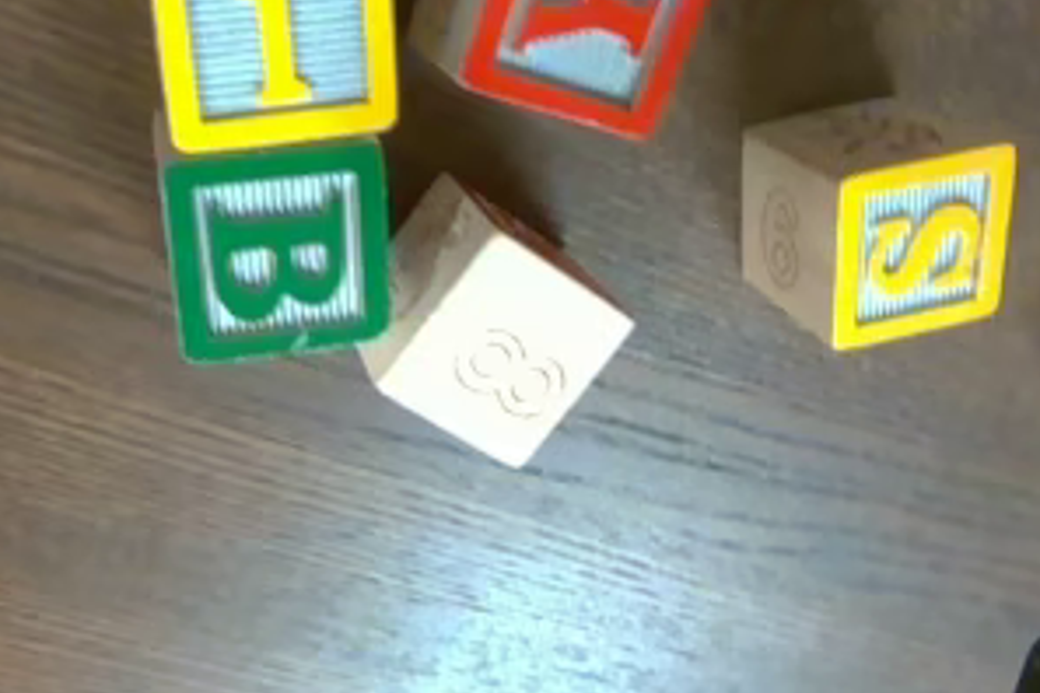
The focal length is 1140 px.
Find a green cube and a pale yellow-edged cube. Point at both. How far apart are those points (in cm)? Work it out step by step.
Green cube: at (278, 211), depth ≈ 15.5 cm
Pale yellow-edged cube: at (502, 341), depth ≈ 17.1 cm
Gap in the image plane ≈ 3.7 cm
Depth gap = 17.1 - 15.5 = 1.6 cm
Total distance = √(gap in the image plane² + depth gap²) = √(3.7² + 1.6²) = 4.0 cm
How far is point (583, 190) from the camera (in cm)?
19.7
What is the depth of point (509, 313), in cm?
16.9
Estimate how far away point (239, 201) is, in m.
0.154
